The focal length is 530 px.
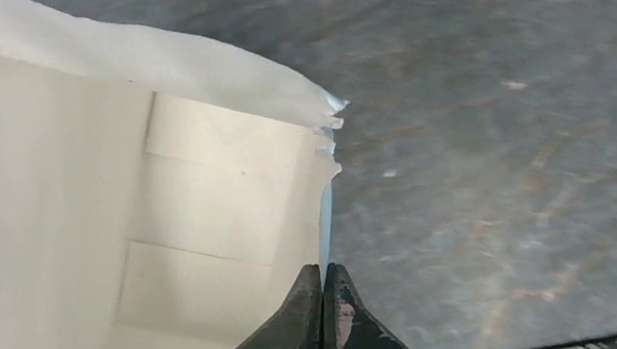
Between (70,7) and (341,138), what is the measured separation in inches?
8.05

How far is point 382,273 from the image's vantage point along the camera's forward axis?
40.2 cm

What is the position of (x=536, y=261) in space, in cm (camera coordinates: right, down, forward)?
(17.7, 6.8, 40.0)

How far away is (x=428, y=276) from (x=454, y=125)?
0.381ft

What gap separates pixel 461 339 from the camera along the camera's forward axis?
0.41 metres

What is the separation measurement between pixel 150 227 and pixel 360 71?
17.7 centimetres

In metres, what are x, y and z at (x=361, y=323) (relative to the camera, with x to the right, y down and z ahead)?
(0.010, 0.028, 0.096)

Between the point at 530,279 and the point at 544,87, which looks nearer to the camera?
the point at 544,87

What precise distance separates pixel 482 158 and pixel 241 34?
7.63 inches

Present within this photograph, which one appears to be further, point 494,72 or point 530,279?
point 530,279

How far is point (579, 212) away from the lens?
0.39 metres

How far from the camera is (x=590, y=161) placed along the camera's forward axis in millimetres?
386

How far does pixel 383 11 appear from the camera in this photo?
370 mm

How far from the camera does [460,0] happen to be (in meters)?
0.37

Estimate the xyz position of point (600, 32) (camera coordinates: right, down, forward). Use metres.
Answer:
(0.207, -0.101, 0.371)

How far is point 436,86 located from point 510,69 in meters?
0.06

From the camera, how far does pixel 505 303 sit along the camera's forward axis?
406 mm

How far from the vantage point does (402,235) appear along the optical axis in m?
0.40

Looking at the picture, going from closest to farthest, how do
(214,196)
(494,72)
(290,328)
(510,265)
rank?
(290,328) → (214,196) → (494,72) → (510,265)

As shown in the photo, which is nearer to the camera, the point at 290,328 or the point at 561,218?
the point at 290,328

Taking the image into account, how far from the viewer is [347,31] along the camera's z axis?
372 mm

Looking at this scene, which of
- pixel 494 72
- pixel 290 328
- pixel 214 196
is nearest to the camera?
pixel 290 328

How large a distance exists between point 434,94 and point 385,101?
0.04m
